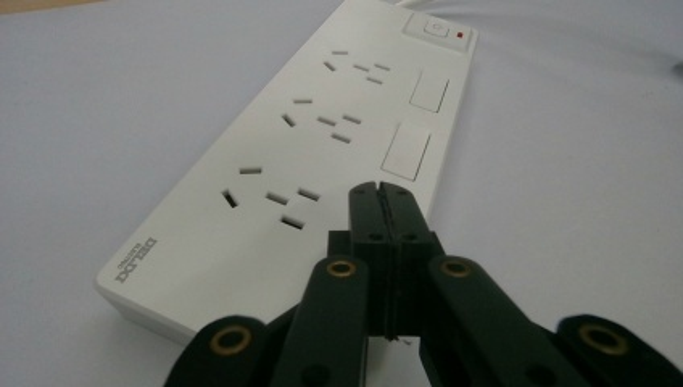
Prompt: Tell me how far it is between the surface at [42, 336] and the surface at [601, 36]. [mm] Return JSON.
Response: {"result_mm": 389}

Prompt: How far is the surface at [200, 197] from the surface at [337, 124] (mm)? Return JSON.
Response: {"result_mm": 62}

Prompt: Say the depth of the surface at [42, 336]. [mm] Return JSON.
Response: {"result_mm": 110}

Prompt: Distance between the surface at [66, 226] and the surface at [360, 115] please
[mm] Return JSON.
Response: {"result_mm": 124}

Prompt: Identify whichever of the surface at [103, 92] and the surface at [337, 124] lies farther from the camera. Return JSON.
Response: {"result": "surface at [103, 92]"}

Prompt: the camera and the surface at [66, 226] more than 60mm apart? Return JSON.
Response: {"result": true}

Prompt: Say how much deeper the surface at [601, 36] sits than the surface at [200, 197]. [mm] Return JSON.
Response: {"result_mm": 161}

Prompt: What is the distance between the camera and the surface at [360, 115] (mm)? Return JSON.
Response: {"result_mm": 152}

